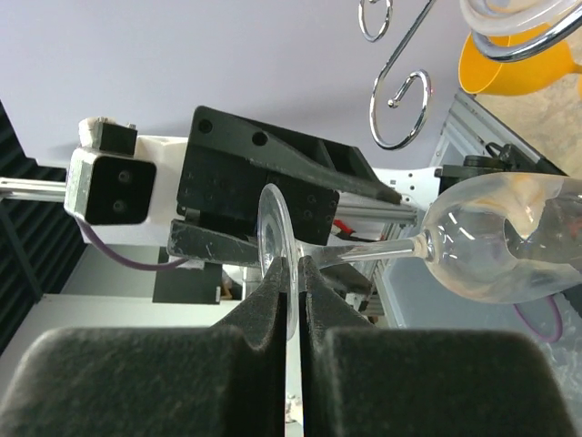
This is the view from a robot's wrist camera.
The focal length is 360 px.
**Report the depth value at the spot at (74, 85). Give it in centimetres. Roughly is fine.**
69 centimetres

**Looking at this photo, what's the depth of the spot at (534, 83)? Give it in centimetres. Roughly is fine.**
38 centimetres

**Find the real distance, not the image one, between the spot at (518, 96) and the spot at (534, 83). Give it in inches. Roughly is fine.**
8 inches

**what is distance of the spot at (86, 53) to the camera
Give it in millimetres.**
647 millimetres

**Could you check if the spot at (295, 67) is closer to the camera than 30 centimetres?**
no

